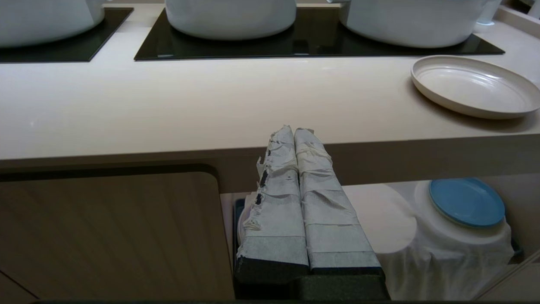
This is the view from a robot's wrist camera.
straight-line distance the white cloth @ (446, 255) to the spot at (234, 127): 704 mm
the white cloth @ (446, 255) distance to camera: 751 mm
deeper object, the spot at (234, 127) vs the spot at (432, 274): the spot at (432, 274)
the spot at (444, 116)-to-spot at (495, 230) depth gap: 330 mm
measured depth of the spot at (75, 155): 356 mm
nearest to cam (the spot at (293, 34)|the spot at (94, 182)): the spot at (94, 182)
